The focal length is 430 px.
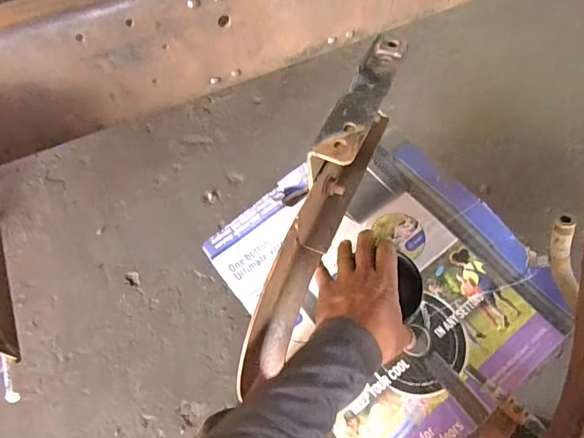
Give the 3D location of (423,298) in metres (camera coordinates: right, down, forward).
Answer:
(0.162, 0.098, 0.517)

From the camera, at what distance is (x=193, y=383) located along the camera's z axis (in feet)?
2.518

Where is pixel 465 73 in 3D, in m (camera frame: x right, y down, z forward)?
(0.469, -0.391, 1.130)

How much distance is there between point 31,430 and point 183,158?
1.963 ft

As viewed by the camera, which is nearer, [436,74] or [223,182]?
[223,182]

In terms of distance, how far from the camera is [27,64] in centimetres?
64.9

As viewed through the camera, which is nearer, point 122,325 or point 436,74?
point 122,325

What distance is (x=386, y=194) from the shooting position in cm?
59.6

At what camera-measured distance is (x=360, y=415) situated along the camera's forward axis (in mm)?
475

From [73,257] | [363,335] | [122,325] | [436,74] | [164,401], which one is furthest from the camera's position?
[436,74]

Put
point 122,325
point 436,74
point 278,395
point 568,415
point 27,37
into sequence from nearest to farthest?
1. point 568,415
2. point 278,395
3. point 27,37
4. point 122,325
5. point 436,74

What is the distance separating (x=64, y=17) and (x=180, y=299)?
19.86 inches

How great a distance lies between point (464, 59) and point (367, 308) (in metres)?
0.998

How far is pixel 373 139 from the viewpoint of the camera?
453 mm

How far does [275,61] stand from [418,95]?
16.94 inches

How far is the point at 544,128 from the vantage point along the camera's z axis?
0.960m

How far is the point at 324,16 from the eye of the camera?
793 millimetres

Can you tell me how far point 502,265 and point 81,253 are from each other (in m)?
0.810

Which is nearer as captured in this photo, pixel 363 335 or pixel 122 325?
pixel 363 335

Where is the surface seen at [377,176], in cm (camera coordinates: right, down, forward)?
(12.4, -6.1, 60.9)

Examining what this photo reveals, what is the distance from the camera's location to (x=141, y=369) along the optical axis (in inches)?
31.09

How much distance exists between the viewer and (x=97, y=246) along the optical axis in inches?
36.68

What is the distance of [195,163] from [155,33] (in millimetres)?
376
